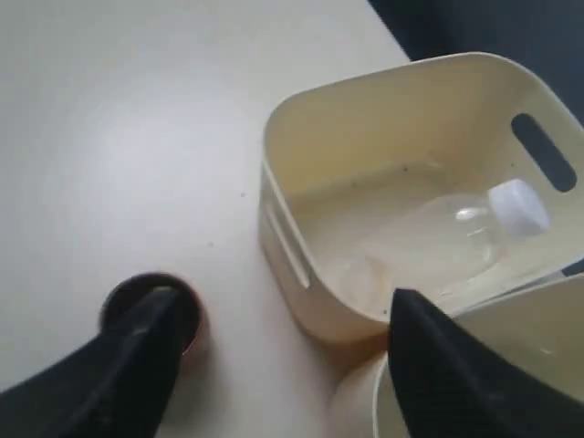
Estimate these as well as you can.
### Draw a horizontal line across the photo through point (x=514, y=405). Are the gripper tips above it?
Yep.

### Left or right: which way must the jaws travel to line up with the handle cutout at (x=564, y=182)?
The handle cutout at (x=564, y=182)? right.

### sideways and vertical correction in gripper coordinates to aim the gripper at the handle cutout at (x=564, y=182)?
It's 24.2 cm to the right and 5.2 cm down.

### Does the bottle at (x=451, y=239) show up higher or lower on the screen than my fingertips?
In the picture, the bottle at (x=451, y=239) appears higher than the fingertips.

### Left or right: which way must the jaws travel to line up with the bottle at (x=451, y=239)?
The bottle at (x=451, y=239)? right.

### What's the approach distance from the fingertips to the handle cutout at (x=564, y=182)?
About 27.3 cm along the axis.

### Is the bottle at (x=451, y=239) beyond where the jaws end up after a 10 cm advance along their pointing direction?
yep

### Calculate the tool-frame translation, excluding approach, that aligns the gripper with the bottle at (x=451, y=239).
Aligning the claw with the bottle at (x=451, y=239) in the tool frame takes 16.1 cm to the right and 11.8 cm down.

